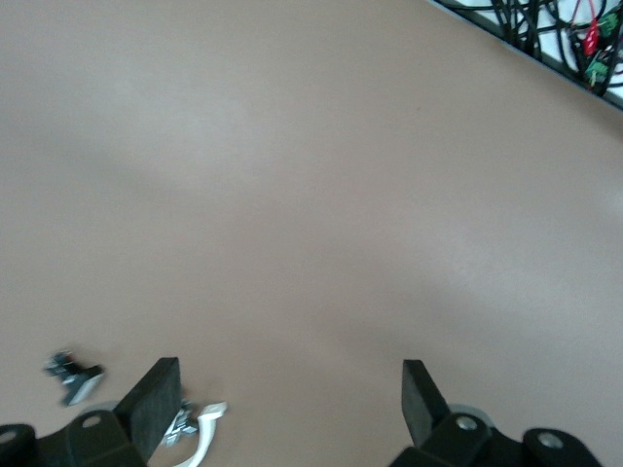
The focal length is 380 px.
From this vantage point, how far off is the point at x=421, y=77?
Roughly 462 mm.
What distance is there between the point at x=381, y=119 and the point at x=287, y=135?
~118 mm
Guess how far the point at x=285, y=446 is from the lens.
Approximately 512 mm.
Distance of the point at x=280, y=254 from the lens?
About 483 mm from the camera.
